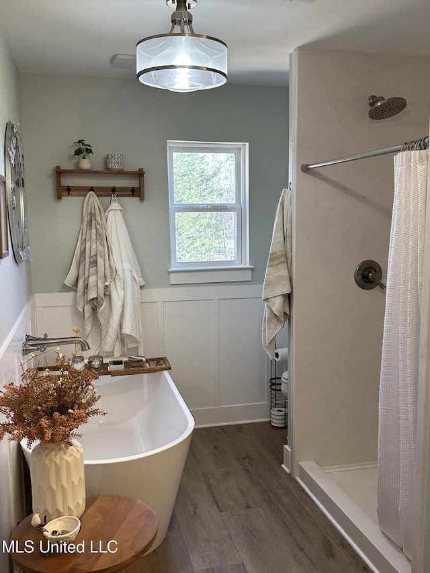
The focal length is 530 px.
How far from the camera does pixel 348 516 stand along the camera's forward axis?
2.54 meters

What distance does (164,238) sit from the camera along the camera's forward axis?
3762 mm

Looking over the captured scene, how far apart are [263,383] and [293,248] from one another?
139 centimetres

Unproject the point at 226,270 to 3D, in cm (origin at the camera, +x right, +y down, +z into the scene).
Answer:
(9, -12, 387)

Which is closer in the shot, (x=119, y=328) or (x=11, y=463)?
(x=11, y=463)

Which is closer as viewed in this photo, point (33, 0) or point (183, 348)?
point (33, 0)

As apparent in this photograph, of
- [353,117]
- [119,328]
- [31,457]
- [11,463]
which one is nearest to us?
[31,457]

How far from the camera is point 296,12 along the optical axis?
8.02 feet

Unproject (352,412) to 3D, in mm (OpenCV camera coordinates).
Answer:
(824, 753, 3180)

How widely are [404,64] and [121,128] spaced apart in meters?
1.81

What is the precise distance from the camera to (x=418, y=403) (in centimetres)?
198

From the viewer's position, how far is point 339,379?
3135 millimetres

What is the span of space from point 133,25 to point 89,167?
110 cm

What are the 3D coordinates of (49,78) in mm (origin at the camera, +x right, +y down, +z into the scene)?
(-1075, -1352, 3441)

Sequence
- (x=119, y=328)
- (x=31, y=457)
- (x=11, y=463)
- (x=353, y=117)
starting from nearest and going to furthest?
(x=31, y=457) < (x=11, y=463) < (x=353, y=117) < (x=119, y=328)

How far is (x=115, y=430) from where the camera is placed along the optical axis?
351 cm

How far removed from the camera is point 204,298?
3.86 metres

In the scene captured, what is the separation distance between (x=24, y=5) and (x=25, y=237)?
1.20 m

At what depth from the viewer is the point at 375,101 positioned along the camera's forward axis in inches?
109

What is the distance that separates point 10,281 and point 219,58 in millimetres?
1327

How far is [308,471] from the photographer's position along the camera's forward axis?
3.01 metres

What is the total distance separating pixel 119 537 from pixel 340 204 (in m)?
2.10

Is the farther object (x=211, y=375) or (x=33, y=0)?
(x=211, y=375)
